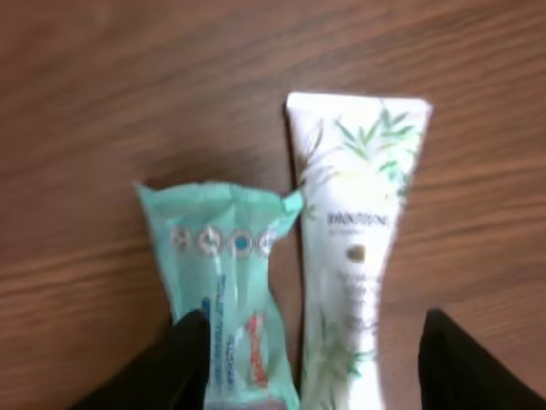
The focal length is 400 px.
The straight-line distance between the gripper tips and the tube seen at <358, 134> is 5 in.
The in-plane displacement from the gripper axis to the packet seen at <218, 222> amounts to 2 in to the left and 1 in down.
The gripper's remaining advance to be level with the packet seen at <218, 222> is 4 in.
